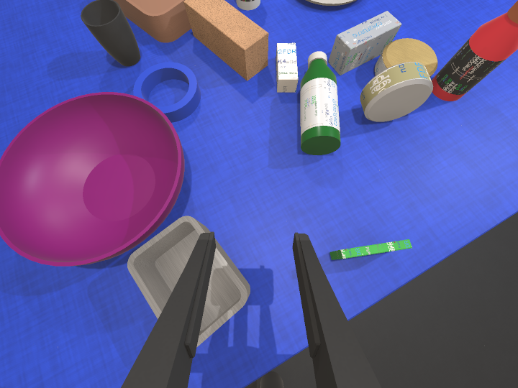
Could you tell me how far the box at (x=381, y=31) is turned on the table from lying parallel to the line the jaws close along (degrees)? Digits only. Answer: 31
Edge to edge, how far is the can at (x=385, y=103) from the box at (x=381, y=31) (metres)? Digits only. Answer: 0.066
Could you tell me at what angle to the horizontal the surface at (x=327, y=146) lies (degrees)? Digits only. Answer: 90
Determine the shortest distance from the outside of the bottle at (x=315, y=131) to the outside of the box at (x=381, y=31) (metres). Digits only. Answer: 0.022
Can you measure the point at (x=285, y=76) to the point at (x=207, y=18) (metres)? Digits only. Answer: 0.151
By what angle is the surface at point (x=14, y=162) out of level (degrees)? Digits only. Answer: 80
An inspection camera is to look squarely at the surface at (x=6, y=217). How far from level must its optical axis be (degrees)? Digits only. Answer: 9
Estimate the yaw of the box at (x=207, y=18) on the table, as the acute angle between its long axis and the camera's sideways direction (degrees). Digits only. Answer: 46
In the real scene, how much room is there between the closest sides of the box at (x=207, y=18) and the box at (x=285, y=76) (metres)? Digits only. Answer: 0.015
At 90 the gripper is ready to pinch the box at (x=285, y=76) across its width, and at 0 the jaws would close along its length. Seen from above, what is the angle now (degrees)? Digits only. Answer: 89
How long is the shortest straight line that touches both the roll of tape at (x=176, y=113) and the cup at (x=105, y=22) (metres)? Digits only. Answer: 0.046
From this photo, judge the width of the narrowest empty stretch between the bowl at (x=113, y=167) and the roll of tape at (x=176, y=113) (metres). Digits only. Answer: 0.018
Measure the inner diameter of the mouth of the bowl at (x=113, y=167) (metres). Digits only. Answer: 0.217
